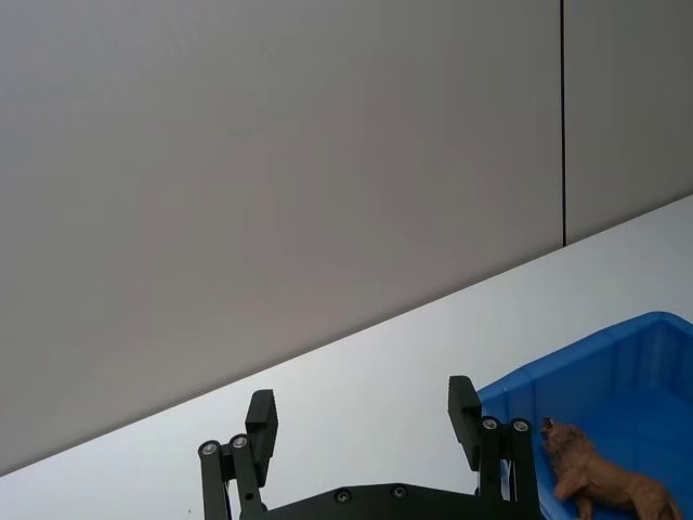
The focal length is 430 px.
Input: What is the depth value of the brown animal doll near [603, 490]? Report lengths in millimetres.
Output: It's about 258mm away.
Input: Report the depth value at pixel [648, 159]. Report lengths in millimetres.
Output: I'd say 526mm.
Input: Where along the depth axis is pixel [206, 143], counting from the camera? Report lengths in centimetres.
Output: Maybe 36cm.
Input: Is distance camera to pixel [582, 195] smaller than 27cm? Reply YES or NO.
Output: NO
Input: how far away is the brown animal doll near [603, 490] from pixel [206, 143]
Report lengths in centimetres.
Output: Approximately 38cm.
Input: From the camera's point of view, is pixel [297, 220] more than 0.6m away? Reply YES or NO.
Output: NO
